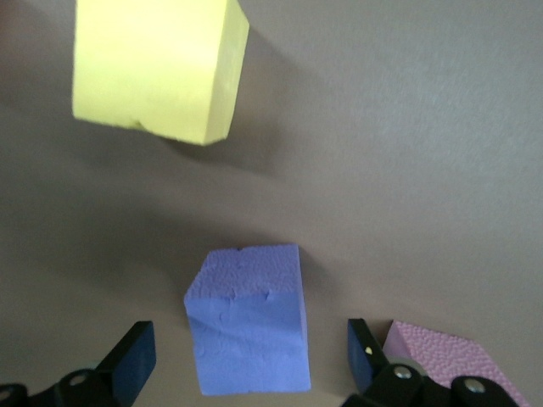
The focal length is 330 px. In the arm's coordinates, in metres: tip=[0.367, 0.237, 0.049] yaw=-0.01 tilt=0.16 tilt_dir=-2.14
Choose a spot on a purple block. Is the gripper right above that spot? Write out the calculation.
Purple block: pixel (248, 326)
Where the gripper would land: (251, 324)
Gap right in the picture ≈ 0.000 m
Gap up in the picture ≈ 0.006 m
Picture right, in the arm's axes = (cos(yaw), sin(yaw)) = (cos(-0.01), sin(-0.01)) = (1.000, -0.010)
Picture up, in the arm's axes = (-sin(yaw), cos(yaw)) = (0.010, 1.000)
Move = gap right × picture right + gap up × picture up = 0.000 × (1.000, -0.010) + 0.006 × (0.010, 1.000) = (0.000, 0.006) m
New position = tip + move = (0.367, 0.237) + (0.000, 0.006) = (0.367, 0.243) m
Distance to move = √(0.000² + 0.006²) = 0.006 m
Lined up (within 0.02 m)? 0.006 < 0.02, so yes
